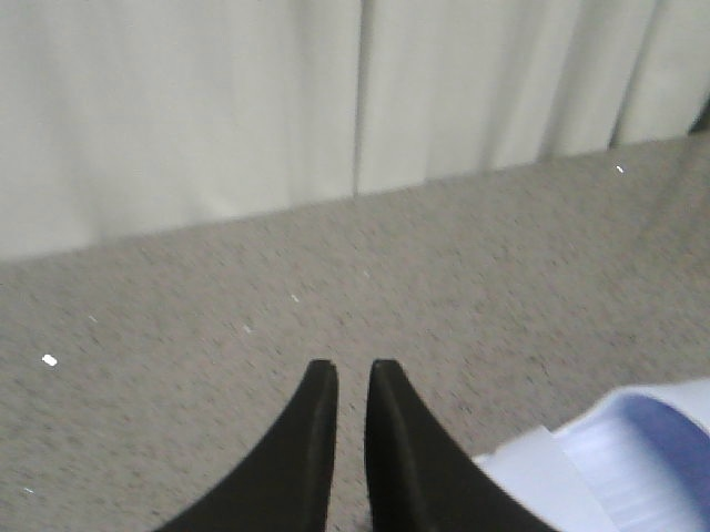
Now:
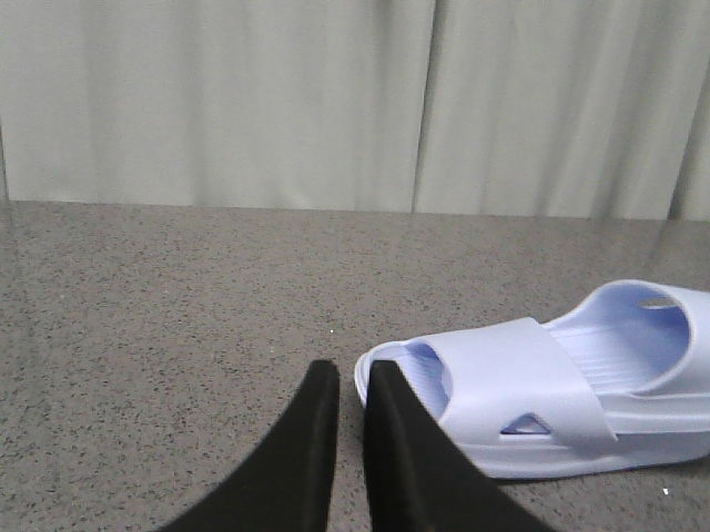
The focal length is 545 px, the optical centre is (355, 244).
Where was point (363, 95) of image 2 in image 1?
[285, 78]
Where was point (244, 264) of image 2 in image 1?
[179, 343]
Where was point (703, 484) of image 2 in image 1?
out of view
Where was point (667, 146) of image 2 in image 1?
[616, 76]
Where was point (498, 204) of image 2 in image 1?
[444, 165]
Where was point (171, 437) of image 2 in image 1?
out of view
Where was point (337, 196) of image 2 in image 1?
[267, 195]
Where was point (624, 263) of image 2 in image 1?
[582, 232]
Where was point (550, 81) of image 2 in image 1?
[501, 24]
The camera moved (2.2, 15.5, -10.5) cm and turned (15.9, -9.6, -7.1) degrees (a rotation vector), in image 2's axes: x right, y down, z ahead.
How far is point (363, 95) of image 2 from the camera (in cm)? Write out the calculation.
In image 1: (285, 78)
Lens distortion: small
With the camera's turn undone = (285, 78) rotated by (-15.9, 9.6, 7.1) degrees = (389, 233)
Shift in y = 233 - 95 = 138 px
Pixels from centre = 233 - 244 = -11 px
Depth = (focal length * move down - pixels from centre * move ahead) / shift = (545 * 15.5 - (-11) * (-10.5)) / 138 = (8447.5 - 115.5) / 138 = 8332 / 138 = 60.4 cm
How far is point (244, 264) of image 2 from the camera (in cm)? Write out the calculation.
In image 1: (179, 343)
Lens distortion: small
With the camera's turn undone = (179, 343) rotated by (-15.9, 9.6, 7.1) degrees = (244, 485)
Shift in y = 485 - 264 = 221 px
Pixels from centre = 485 - 244 = 241 px
Depth = (focal length * move down - pixels from centre * move ahead) / shift = (545 * 15.5 - 241 * (-10.5)) / 221 = (8447.5 - (-2530.5)) / 221 = 10978 / 221 = 49.7 cm
